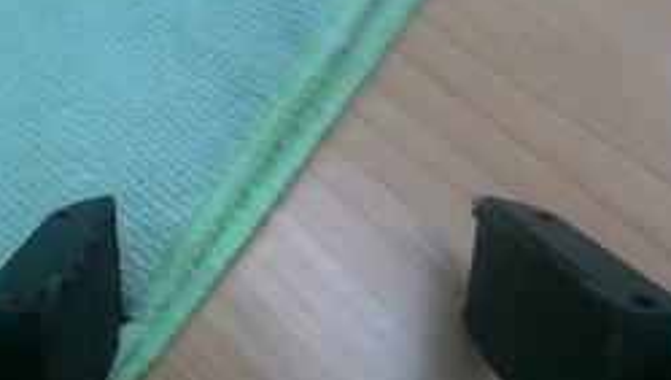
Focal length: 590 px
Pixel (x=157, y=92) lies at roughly one hundred nineteen millimetres from the camera.
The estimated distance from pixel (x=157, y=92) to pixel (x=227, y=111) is sixteen millimetres.
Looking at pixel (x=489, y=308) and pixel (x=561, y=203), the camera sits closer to pixel (x=489, y=308).
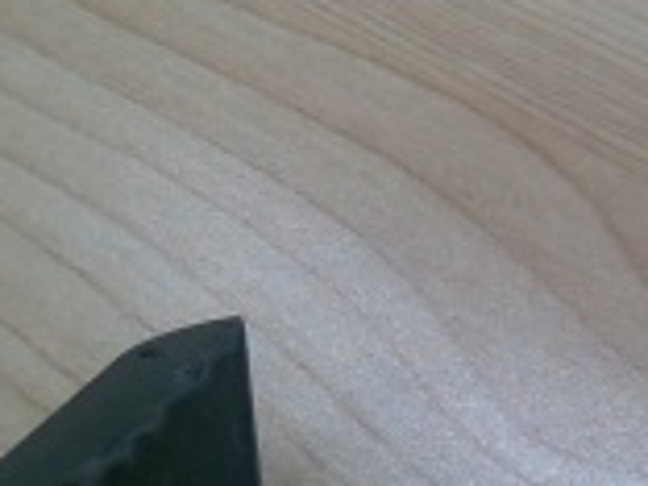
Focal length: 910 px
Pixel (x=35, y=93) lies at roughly one hundred forty-seven millimetres from the camera.
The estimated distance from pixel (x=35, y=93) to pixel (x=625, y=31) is eighty-seven millimetres.
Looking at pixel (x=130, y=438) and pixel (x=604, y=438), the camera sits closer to pixel (x=130, y=438).
